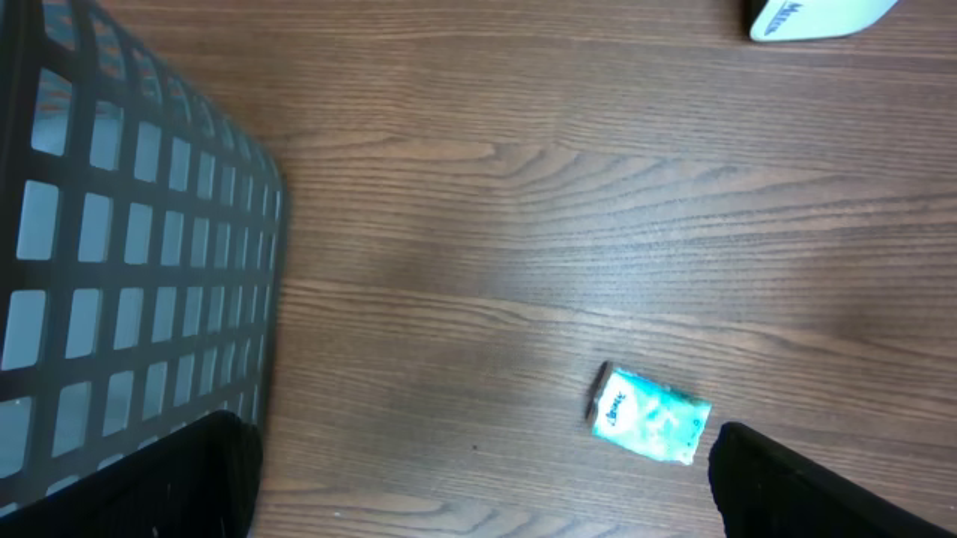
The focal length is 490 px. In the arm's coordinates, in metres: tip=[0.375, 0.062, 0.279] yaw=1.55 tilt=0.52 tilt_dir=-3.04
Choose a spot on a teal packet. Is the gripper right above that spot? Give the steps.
Teal packet: at (646, 417)
Spot straight below the gripper: (504, 334)
Offset right in the image ≈ 0.102 m
Offset up in the image ≈ -0.055 m
Image right, in the arm's axes = (cos(yaw), sin(yaw)) = (cos(1.55), sin(1.55)) = (0.021, 1.000)
Image up, in the arm's axes = (-sin(yaw), cos(yaw)) = (-1.000, 0.021)
Move = offset right × image right + offset up × image up = 0.102 × (0.021, 1.000) + (-0.055) × (-1.000, 0.021) = (0.057, 0.101) m
Target = tip + move = (0.375, 0.062) + (0.057, 0.101) = (0.432, 0.163) m
Length of the move = √(0.057² + 0.101²) = 0.116 m
Lined up (within 0.02 m)? 0.116 ≥ 0.02, so no
